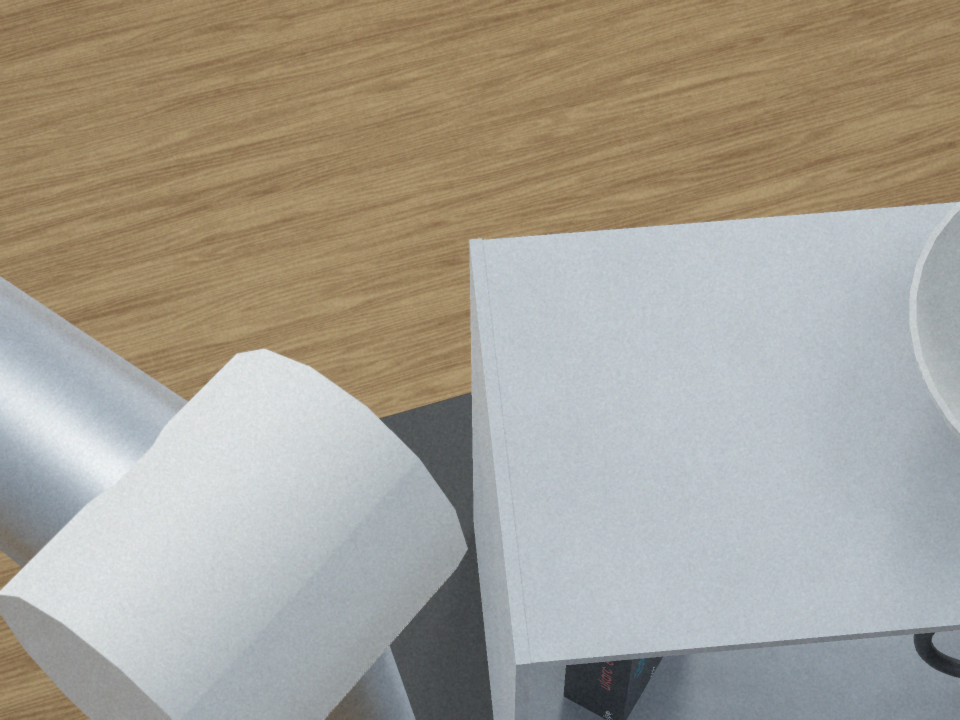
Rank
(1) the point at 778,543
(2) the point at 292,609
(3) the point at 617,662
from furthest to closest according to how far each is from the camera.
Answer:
(3) the point at 617,662 → (1) the point at 778,543 → (2) the point at 292,609

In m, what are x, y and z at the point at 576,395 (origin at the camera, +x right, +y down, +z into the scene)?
(0.043, 0.016, 0.893)

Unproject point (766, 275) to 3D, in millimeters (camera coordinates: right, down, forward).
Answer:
(133, -39, 926)

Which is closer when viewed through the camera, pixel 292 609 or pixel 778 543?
pixel 292 609

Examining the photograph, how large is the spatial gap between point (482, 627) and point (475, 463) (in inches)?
4.76

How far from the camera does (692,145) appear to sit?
7.560 feet

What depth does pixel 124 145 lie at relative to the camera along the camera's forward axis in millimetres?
2308

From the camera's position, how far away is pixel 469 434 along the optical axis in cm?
122.3

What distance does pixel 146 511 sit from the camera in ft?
1.970

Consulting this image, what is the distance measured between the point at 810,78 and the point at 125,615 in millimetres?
1887

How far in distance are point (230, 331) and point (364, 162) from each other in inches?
10.53

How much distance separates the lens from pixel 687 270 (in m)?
0.928

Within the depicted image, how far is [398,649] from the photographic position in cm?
115.0

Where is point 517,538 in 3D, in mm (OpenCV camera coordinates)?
(16, 76, 856)

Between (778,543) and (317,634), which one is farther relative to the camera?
(778,543)

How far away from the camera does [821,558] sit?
851 mm

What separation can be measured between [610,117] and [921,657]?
1.307 metres

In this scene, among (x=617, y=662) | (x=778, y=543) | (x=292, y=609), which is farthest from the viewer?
(x=617, y=662)

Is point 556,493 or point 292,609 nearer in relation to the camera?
point 292,609

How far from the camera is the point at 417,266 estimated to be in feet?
7.280

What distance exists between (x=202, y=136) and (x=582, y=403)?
1.496 meters

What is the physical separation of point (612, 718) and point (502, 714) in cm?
12.9

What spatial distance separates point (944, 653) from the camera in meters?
1.140
